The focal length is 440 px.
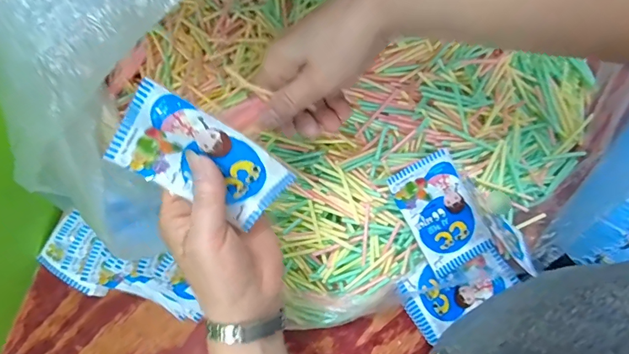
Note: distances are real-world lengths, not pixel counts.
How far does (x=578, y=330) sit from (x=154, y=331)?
375 millimetres

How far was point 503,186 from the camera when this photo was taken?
43.0 cm

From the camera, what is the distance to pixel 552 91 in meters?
0.45

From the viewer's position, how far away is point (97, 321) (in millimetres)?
446

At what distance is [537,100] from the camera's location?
446 mm

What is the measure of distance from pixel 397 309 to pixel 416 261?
0.194ft

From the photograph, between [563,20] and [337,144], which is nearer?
[563,20]

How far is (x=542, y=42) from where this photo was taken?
0.917 feet

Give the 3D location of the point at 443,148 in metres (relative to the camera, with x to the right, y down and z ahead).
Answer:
(0.126, -0.028, 0.427)

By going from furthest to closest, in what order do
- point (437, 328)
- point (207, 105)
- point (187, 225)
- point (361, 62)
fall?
point (207, 105), point (437, 328), point (361, 62), point (187, 225)

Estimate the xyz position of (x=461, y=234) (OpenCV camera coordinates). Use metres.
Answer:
(0.142, 0.055, 0.422)

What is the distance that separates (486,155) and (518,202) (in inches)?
2.20

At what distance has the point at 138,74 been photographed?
47.5 cm

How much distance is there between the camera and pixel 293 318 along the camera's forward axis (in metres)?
0.43

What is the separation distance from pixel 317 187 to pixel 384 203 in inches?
2.59

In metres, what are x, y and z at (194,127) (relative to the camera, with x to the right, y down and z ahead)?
(-0.071, -0.030, 0.259)

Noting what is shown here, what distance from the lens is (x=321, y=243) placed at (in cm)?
41.2

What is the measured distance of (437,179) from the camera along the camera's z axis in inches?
16.68

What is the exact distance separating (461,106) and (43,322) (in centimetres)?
47.4

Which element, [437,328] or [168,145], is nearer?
[168,145]

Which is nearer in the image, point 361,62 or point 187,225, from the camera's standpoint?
point 187,225

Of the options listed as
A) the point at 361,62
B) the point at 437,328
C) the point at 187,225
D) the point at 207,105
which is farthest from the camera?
the point at 207,105

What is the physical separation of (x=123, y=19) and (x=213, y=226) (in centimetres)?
12.4
